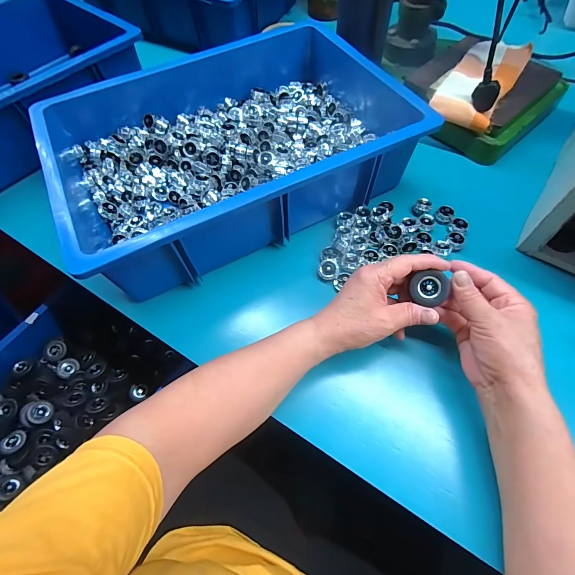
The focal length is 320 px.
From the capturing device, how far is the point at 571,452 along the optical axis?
0.24m

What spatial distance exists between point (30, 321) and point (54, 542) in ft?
1.65

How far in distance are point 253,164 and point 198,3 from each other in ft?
1.39

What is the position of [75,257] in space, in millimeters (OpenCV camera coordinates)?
(-198, -28, 297)

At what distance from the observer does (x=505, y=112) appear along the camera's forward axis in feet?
1.64

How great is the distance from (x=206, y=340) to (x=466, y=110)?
1.760 ft

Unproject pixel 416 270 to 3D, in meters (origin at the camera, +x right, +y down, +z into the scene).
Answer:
(0.123, -0.017, 0.305)

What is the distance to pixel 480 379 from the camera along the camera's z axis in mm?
288

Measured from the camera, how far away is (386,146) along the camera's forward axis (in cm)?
36.8

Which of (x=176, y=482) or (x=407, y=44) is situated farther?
(x=407, y=44)

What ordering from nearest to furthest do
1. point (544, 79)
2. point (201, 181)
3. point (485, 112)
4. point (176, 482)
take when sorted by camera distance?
point (176, 482), point (201, 181), point (485, 112), point (544, 79)

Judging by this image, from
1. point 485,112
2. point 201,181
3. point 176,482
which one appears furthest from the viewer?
point 485,112

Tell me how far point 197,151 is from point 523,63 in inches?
21.54

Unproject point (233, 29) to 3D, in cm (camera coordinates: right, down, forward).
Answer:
(-10.7, -51.1, 63.0)

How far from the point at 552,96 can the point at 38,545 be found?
2.717 ft

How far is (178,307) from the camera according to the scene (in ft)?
1.49

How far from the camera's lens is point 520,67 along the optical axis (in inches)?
20.45

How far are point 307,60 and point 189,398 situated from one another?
587mm

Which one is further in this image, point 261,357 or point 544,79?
point 544,79

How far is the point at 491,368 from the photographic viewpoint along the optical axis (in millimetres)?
273

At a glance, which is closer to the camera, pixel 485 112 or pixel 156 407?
pixel 156 407

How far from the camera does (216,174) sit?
463 millimetres

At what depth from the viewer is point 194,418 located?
0.891 ft
